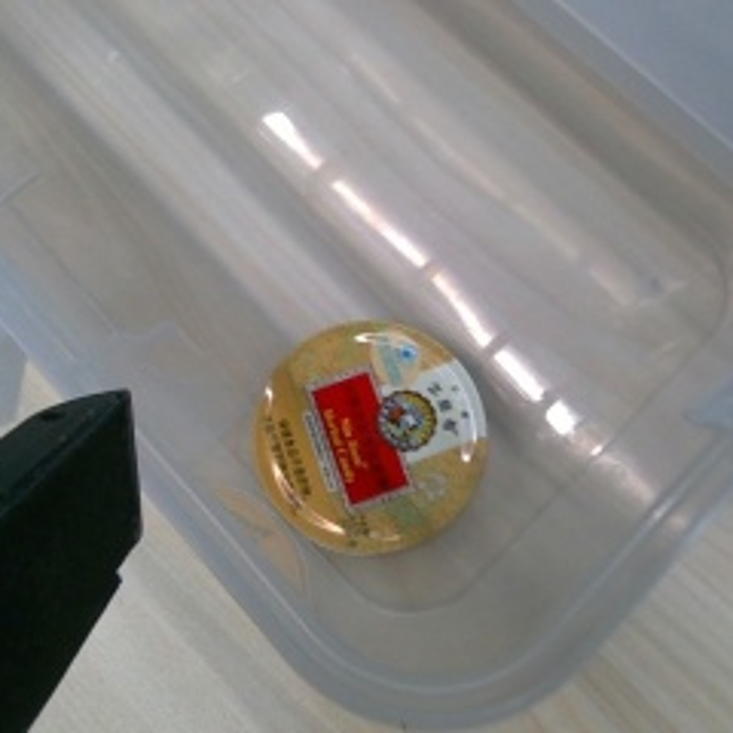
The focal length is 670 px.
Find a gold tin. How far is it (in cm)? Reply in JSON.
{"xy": [374, 438], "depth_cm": 19.7}
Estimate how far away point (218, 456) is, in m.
0.220
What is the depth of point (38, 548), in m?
0.067
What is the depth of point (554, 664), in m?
0.207
